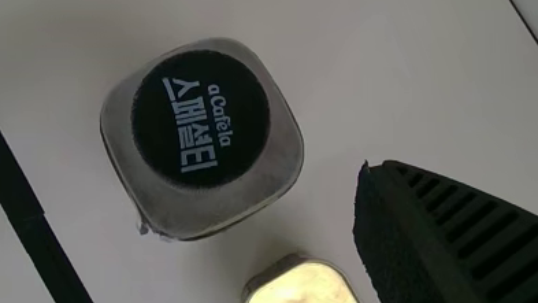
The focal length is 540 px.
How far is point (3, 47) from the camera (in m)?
0.316
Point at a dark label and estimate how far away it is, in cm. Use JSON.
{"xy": [201, 113], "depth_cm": 14.8}
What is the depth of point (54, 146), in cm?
31.1
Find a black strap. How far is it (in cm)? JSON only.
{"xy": [0, 167], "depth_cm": 31.0}
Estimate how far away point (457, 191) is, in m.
0.096
